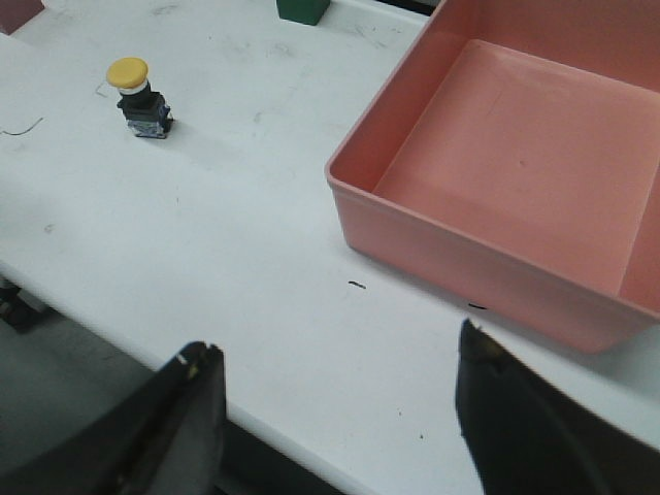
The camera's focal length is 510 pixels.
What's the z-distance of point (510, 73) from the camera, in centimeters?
53.7 centimeters
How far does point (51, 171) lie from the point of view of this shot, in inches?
19.9 inches
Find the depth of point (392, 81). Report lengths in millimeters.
408 millimeters
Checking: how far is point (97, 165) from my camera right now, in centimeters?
50.7 centimeters
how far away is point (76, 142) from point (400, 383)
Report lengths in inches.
15.7 inches
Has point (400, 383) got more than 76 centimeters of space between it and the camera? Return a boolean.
False
